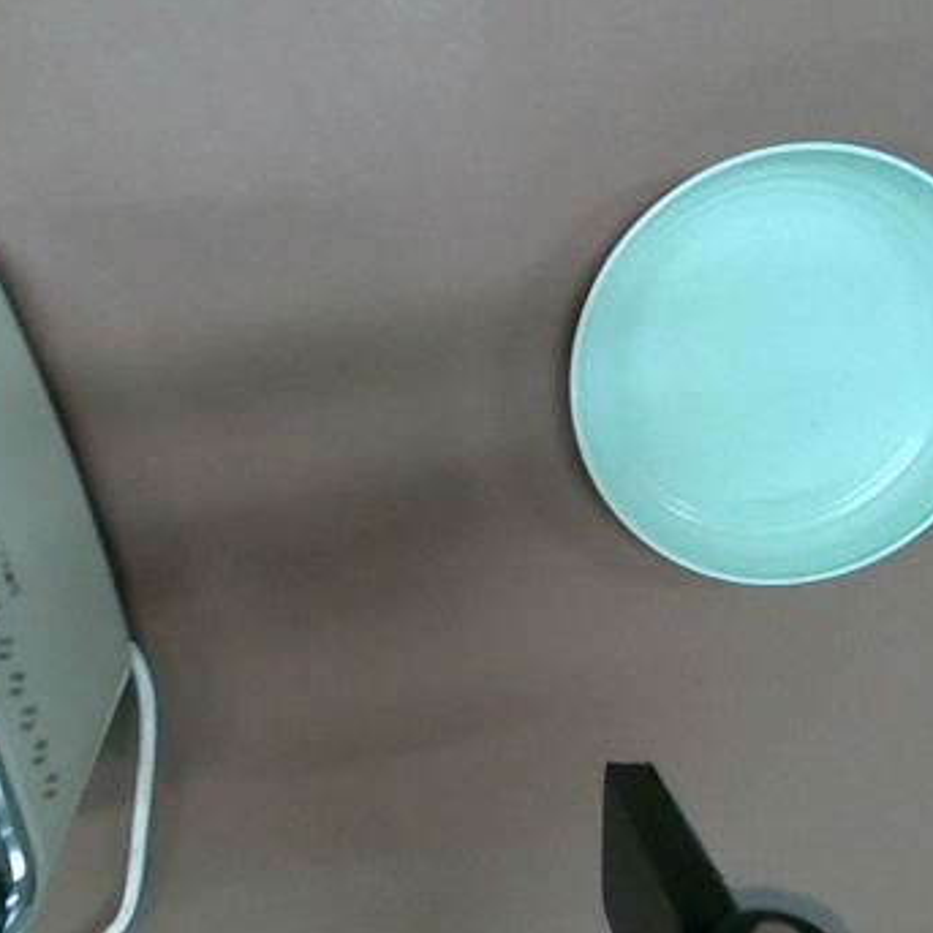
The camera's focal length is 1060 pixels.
If the end effector should aim straight at the pale mint plate seen at column 792, row 363, what in-plane move is needed (metres)? A rough figure will do.
Answer:
Correction is 0.21 m to the right and 0.04 m up.
Along the direction of approach, how far does the pale mint plate seen at column 792, row 363 lie ahead of the tips (metres)? A rough figure will do.
Answer:
0.32 m or so.
